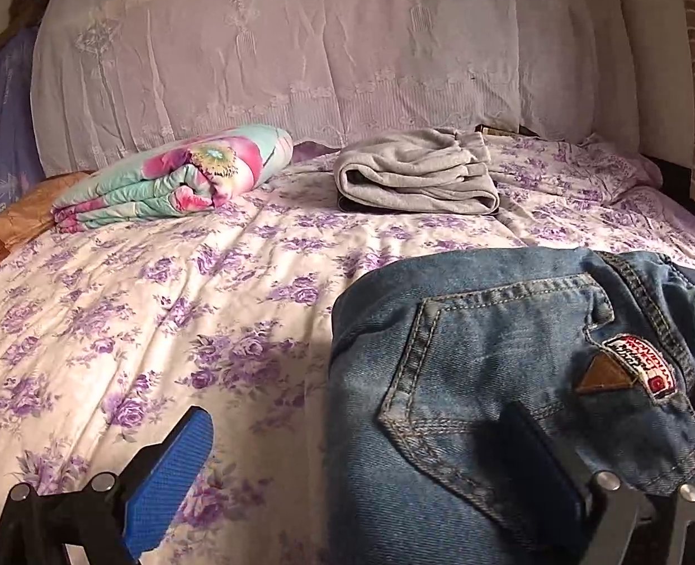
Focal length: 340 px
Which sits closer to the camera, the spot at 453,253 or the spot at 542,406, in this frame?
The spot at 542,406.

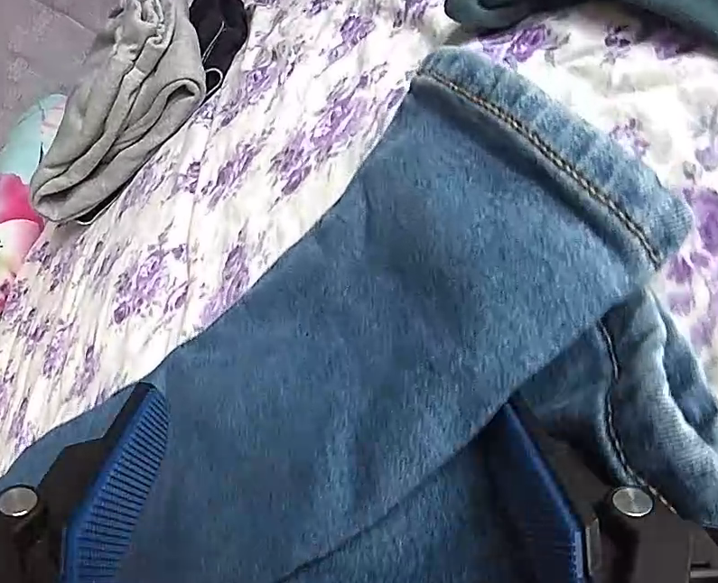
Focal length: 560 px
Which sits closer to the camera, the spot at 590,415 or the spot at 71,151, in this frame?
The spot at 590,415.

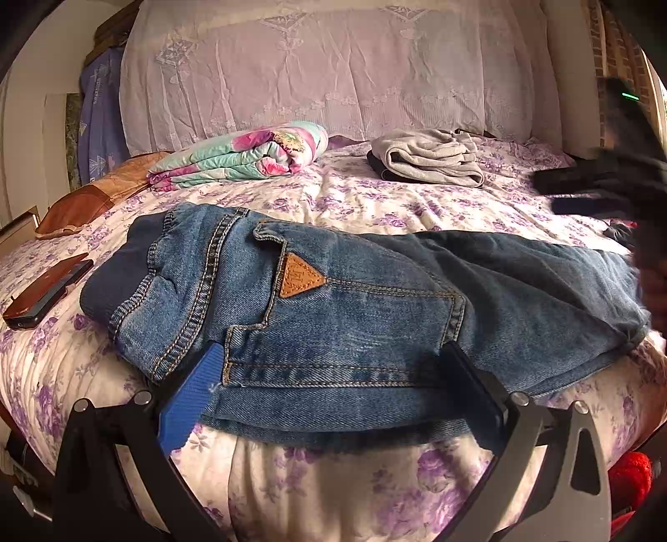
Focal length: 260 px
Which sits closer to the camera, the spot at 223,380 or the spot at 501,307, in this frame?
The spot at 223,380.

